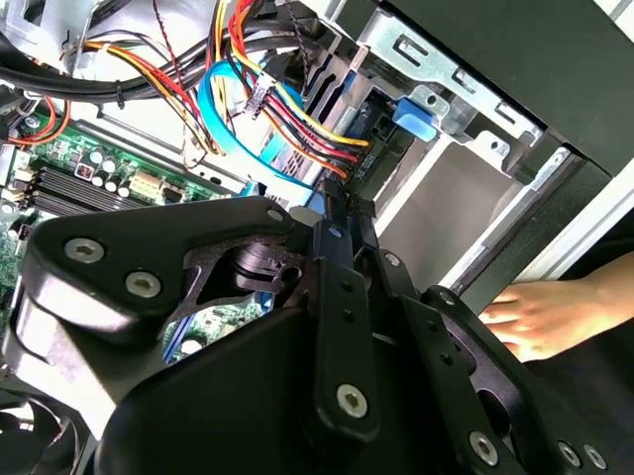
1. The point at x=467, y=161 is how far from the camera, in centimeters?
Approximately 23.4 centimeters
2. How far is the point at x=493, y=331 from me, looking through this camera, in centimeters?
Approximately 41.4 centimeters
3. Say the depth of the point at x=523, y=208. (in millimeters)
Approximately 170 millimeters
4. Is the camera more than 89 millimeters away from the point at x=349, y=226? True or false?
True
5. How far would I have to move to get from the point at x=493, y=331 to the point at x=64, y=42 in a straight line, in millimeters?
Approximately 435 millimeters
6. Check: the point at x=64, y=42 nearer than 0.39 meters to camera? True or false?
True
